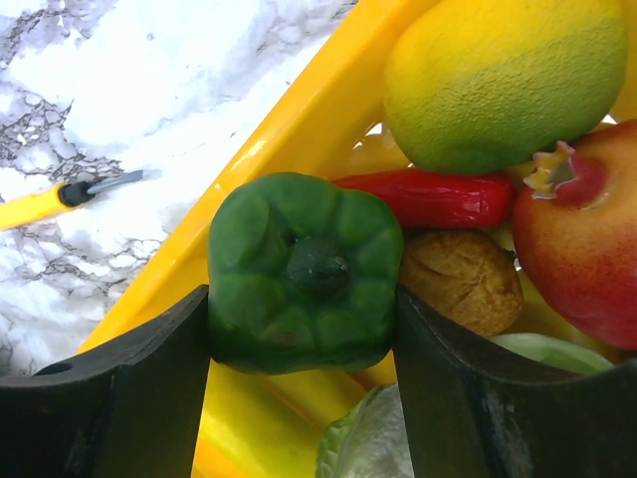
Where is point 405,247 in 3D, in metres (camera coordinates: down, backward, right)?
(0.003, -0.164, 0.035)

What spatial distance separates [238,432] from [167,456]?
8.6cm

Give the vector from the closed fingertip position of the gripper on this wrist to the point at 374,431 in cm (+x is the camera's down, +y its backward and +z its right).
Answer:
(5.4, -0.1, 2.7)

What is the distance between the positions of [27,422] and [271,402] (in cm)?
14.4

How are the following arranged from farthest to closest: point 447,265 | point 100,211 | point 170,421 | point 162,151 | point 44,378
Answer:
point 100,211 → point 162,151 → point 447,265 → point 170,421 → point 44,378

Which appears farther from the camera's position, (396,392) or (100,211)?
(100,211)

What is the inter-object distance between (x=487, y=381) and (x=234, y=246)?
0.248 feet

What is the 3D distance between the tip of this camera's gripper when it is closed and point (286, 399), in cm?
7.0

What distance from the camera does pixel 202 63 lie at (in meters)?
0.208

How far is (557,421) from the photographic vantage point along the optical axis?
48mm

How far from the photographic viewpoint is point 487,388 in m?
0.060

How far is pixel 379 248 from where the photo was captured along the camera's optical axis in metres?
0.121

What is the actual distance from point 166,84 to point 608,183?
0.212 meters

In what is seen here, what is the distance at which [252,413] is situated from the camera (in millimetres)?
176

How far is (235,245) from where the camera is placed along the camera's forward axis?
11.2 cm

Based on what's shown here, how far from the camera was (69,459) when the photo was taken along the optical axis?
6.1cm

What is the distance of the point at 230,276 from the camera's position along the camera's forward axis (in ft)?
0.369

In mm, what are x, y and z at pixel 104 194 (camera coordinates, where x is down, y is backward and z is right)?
(-30, -254, -142)

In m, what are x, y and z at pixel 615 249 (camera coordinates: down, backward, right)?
(0.002, -0.106, 0.081)

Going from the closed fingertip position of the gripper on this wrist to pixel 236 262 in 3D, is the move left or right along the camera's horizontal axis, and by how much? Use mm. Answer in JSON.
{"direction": "left", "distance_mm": 18}

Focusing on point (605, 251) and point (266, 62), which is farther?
point (266, 62)

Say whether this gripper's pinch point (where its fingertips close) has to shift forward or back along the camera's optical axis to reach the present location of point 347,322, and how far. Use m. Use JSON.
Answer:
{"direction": "back", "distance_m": 0.032}

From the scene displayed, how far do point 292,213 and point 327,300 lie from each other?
0.028 metres

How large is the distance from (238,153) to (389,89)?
0.059 m

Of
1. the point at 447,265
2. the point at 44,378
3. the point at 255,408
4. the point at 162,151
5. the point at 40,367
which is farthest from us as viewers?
the point at 40,367

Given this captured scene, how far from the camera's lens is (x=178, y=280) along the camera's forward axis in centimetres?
18.1
